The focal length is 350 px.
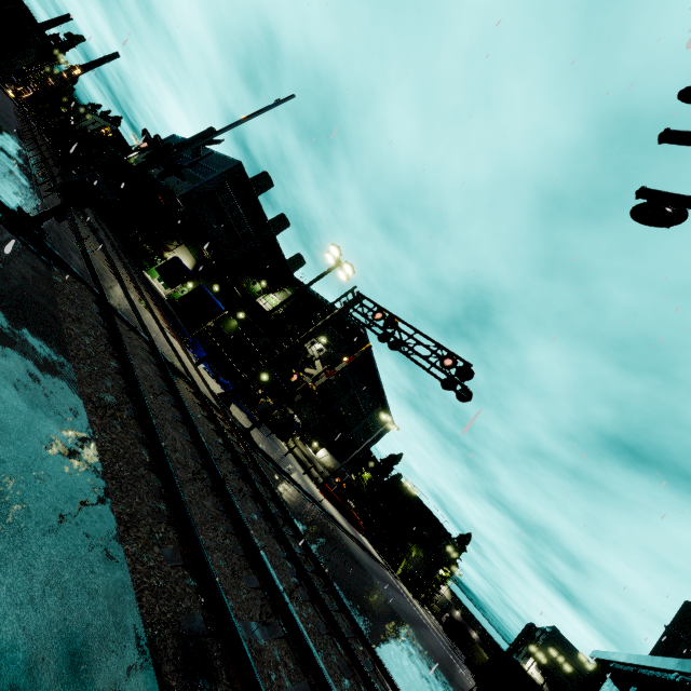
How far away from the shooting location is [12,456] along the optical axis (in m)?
3.17

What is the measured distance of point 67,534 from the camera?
3.10m

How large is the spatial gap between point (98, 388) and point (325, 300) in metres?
39.5

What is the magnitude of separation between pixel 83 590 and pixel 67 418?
7.72ft

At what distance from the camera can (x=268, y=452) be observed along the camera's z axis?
61.3 feet

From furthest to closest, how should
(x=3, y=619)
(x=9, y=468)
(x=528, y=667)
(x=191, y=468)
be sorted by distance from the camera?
(x=528, y=667) > (x=191, y=468) > (x=9, y=468) > (x=3, y=619)

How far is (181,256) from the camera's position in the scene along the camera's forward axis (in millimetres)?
39000

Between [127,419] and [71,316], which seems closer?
[127,419]

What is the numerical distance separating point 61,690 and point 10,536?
44.3 inches

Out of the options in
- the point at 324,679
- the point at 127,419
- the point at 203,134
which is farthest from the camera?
the point at 203,134

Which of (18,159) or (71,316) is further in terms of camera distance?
(18,159)

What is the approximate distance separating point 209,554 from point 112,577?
6.57ft

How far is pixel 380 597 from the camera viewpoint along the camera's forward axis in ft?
66.4

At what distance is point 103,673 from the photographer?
8.20 ft

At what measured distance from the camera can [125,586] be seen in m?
3.28

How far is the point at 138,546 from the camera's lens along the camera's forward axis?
12.5 ft

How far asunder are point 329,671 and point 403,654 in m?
10.3

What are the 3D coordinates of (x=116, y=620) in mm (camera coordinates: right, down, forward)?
(-1938, 2321, 2918)

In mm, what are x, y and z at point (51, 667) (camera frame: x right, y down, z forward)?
(-1896, 2077, 2227)

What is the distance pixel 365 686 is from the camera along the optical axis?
6484 mm

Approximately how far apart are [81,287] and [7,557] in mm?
8239

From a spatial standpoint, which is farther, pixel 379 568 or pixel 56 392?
pixel 379 568

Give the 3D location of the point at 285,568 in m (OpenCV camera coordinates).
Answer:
(-1.34, 4.98, 7.71)
